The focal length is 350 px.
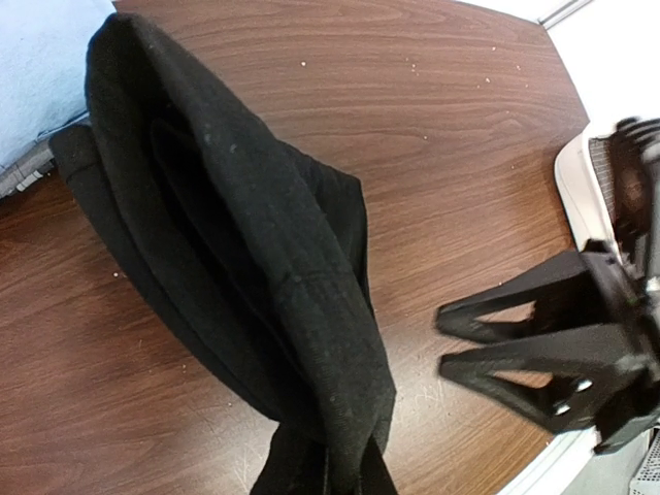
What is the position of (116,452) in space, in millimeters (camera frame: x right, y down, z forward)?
(-183, 160, 215)

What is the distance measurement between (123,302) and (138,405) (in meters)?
0.084

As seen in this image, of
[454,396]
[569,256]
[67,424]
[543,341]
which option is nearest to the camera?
[543,341]

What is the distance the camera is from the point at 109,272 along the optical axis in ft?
0.766

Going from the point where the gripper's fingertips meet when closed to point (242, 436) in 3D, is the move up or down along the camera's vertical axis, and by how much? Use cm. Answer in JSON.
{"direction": "down", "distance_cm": 9.6}

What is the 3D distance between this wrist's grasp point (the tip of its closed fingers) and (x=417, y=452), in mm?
281

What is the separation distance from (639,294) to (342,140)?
278mm

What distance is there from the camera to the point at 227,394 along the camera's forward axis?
0.258 meters

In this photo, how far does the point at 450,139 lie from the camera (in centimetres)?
37.8

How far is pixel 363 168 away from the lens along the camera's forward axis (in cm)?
32.9

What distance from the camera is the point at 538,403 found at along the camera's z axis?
135 millimetres

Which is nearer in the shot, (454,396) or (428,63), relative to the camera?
(454,396)

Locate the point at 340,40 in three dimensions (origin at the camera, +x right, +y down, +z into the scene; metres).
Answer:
(0.002, -0.244, 0.338)

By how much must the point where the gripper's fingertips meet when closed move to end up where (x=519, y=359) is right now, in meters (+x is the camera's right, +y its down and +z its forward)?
(0.070, -0.013, 0.027)

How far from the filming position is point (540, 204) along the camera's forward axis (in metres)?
0.435

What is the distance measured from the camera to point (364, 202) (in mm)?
323

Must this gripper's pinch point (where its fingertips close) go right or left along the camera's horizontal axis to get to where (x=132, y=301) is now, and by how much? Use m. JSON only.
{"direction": "left", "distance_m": 0.163}

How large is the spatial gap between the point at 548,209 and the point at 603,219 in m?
0.086

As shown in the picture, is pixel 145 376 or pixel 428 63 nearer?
pixel 145 376

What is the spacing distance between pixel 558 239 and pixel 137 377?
543 millimetres

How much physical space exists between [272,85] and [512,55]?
43.2 centimetres

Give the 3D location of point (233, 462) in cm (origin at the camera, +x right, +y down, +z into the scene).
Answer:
(-8.9, 17.3, 25.1)

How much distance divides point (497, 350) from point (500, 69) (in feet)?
1.627

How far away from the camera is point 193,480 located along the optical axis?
23.5 centimetres

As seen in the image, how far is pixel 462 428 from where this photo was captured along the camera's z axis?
0.342 meters

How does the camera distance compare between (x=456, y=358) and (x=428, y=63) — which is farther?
(x=428, y=63)

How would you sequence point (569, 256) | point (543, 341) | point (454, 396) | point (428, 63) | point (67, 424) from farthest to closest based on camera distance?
point (428, 63)
point (454, 396)
point (67, 424)
point (569, 256)
point (543, 341)
